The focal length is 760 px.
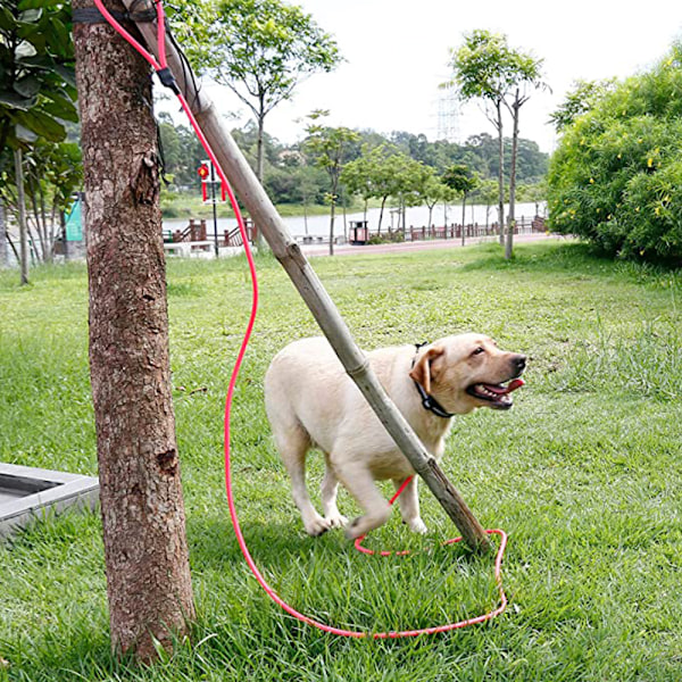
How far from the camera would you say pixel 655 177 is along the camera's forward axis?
11.4 meters

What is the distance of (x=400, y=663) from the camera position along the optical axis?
229 centimetres

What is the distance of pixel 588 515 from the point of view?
11.6ft

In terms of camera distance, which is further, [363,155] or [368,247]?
[363,155]

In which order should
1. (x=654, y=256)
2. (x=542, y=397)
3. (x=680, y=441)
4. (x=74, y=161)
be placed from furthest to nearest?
1. (x=74, y=161)
2. (x=654, y=256)
3. (x=542, y=397)
4. (x=680, y=441)

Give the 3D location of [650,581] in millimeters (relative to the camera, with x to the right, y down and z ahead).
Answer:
(1166, 905, 2877)

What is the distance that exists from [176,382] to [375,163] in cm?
3729

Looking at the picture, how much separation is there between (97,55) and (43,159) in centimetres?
1397

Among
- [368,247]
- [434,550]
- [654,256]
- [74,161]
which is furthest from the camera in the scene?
[368,247]

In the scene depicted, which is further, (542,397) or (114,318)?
(542,397)

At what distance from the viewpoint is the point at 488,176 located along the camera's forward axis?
234 feet

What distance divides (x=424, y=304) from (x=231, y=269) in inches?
290

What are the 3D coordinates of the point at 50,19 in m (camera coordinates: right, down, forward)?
(-1.91, -2.12, 5.04)

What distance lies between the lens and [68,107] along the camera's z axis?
551 cm

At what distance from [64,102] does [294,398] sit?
3.34m

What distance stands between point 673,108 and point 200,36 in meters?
9.03

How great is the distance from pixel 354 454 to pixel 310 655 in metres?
0.91

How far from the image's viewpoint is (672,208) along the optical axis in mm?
11109

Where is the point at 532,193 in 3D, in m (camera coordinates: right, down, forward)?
(12.71, -9.77, 50.72)

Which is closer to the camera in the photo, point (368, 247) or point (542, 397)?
point (542, 397)

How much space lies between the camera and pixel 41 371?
674 cm

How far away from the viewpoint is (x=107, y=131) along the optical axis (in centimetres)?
215

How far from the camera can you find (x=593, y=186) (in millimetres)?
13070
